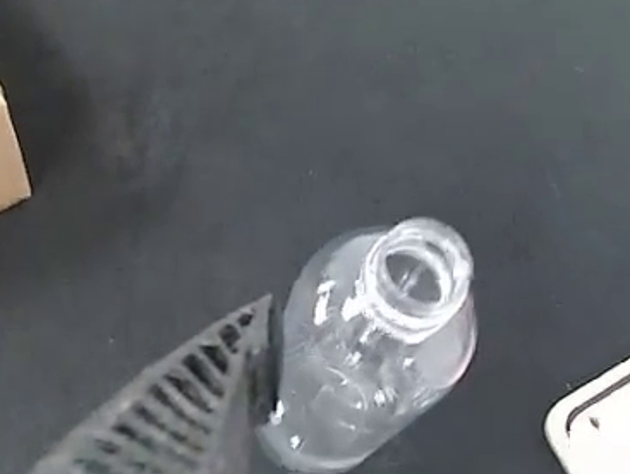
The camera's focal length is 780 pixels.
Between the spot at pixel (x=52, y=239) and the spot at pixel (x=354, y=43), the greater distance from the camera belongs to the spot at pixel (x=354, y=43).
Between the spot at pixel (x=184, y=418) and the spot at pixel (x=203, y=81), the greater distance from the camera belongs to the spot at pixel (x=203, y=81).
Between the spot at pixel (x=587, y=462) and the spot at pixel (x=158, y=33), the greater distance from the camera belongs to the spot at pixel (x=158, y=33).
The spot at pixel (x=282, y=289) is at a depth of 10 inches.
